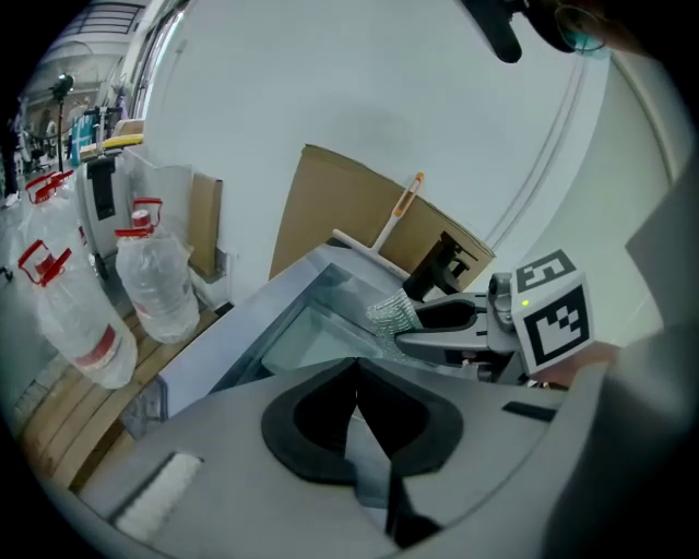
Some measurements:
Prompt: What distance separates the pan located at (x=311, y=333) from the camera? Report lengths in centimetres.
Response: ~34.4 cm.

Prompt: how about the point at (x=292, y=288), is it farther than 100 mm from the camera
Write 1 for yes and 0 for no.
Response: 1

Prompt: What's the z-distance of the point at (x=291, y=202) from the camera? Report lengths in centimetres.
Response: ~47.7 cm.

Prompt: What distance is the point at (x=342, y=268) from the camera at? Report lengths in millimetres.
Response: ~360 mm.

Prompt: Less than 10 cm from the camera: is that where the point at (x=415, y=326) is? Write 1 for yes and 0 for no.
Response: 0

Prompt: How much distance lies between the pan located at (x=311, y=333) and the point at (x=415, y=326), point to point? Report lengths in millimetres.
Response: ~238 mm.

